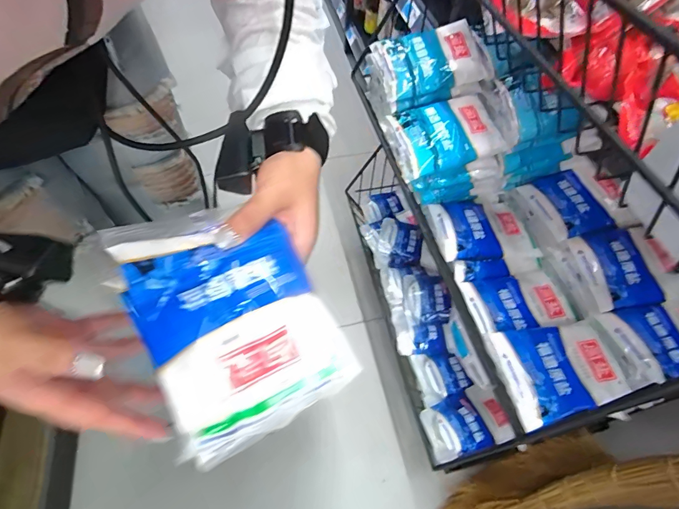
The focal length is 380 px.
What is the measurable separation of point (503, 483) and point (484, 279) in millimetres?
399

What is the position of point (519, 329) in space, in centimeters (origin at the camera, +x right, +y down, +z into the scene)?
(25.0, 10.4, 52.1)

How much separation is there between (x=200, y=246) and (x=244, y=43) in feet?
0.55

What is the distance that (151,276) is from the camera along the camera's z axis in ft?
0.85

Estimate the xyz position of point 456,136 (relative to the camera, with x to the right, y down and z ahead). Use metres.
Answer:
(0.165, -0.166, 0.530)

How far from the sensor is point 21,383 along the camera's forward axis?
9.25 inches

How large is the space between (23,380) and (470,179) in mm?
548

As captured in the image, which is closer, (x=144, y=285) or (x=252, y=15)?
(x=144, y=285)

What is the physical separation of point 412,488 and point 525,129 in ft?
2.18

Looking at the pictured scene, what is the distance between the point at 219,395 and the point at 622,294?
0.52 m

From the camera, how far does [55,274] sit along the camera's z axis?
0.887 ft

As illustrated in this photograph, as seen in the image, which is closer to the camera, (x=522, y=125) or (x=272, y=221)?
(x=272, y=221)

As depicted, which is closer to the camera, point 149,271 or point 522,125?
point 149,271

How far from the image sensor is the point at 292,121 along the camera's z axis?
12.24 inches

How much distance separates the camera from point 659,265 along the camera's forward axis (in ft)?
1.68

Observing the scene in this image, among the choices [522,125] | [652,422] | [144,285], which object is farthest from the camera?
[652,422]

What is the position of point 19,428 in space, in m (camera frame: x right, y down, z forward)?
(-0.540, 0.293, 0.661)

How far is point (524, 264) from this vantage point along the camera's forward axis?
59.0cm

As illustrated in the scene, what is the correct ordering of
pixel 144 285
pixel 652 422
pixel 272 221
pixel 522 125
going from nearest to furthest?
pixel 144 285, pixel 272 221, pixel 522 125, pixel 652 422

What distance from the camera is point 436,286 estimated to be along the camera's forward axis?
739 millimetres

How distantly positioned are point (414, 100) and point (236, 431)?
0.51m

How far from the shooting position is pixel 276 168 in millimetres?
295

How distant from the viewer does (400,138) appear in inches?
21.68
